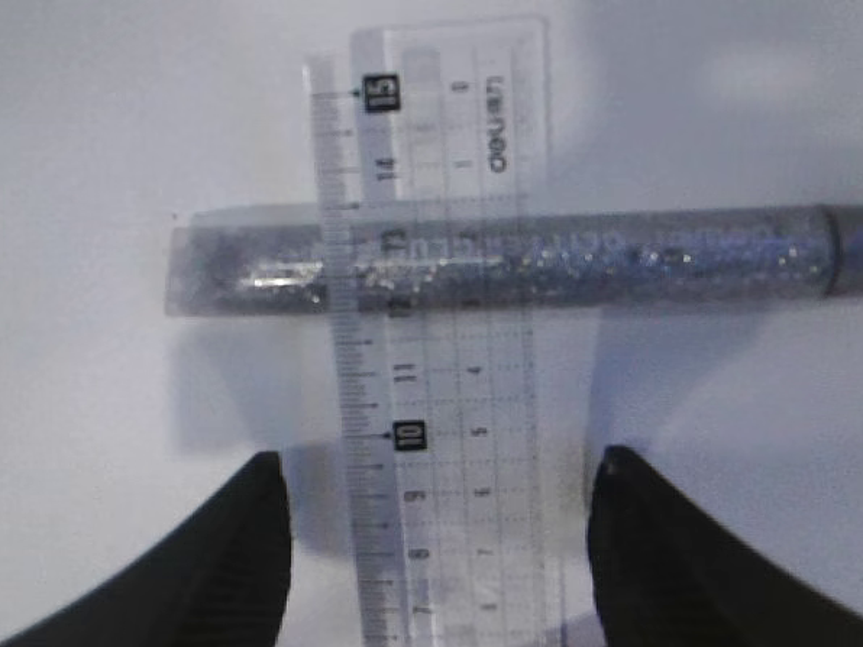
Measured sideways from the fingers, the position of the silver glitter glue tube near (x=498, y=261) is 1.0 centimetres to the right.
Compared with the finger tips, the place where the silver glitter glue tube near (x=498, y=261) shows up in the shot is higher.
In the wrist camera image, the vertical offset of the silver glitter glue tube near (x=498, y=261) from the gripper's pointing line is 3.7 centimetres up.
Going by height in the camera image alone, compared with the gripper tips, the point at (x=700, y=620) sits lower.
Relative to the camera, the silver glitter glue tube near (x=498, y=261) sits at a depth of 10.6 centimetres.
